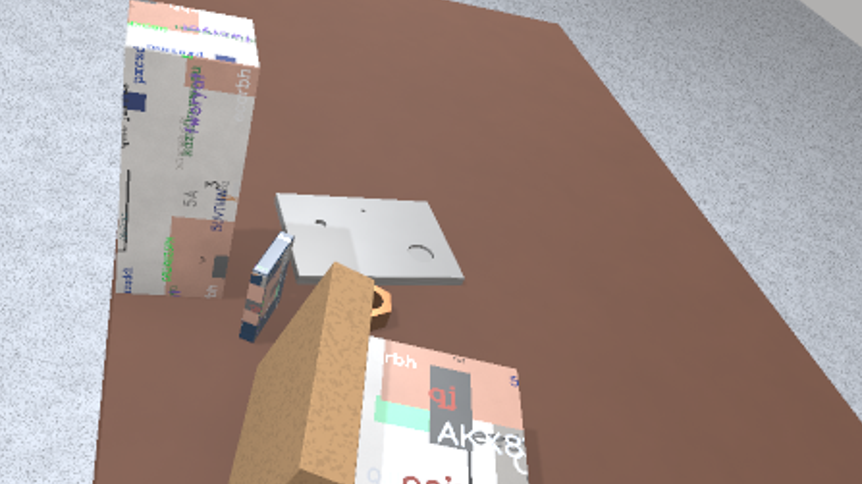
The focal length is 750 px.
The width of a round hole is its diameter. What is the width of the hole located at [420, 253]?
0.9 inches.
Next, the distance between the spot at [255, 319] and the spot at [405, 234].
7.1 inches.
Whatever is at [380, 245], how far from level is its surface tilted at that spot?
0°.
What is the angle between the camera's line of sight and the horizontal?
35°.
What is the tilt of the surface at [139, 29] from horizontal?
0°.
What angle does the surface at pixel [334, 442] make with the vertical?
74°.
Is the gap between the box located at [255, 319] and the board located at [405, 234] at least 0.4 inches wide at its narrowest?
Yes.
